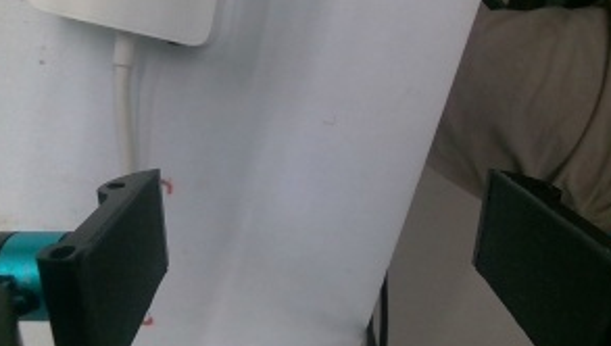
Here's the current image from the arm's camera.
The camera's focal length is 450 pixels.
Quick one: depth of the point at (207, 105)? 25.2 cm.
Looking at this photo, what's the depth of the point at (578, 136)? 38.1 cm.
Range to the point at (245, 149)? 26.1 cm.
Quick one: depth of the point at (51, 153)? 25.3 cm.
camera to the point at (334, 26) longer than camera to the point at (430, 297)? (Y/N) N.
